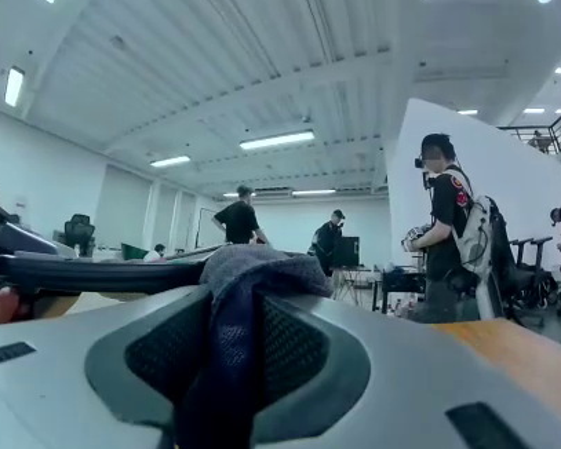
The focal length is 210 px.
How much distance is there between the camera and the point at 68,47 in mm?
999

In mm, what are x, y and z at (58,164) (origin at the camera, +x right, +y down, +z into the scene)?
(-4655, -1100, 2718)

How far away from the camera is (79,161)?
316.3 cm

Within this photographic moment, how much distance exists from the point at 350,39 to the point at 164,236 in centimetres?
562.2

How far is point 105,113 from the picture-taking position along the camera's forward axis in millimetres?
2384

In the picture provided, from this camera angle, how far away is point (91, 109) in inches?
86.54

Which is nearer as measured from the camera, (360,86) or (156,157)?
(360,86)

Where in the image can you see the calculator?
(108, 270)

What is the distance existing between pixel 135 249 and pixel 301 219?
4387 millimetres

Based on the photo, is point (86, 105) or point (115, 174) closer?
point (86, 105)

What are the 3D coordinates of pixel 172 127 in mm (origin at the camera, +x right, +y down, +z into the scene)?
(-1658, -1517, 2728)

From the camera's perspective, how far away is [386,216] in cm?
548.6

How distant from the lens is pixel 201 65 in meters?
1.80

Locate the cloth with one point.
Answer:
(237, 307)

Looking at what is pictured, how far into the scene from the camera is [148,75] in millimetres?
1789

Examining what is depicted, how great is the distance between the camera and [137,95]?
212.4 centimetres

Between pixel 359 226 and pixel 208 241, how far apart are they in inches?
151.95

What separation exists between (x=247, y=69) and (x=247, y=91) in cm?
29.4

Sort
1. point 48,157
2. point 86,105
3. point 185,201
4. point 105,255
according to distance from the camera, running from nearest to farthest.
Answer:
1. point 86,105
2. point 48,157
3. point 105,255
4. point 185,201
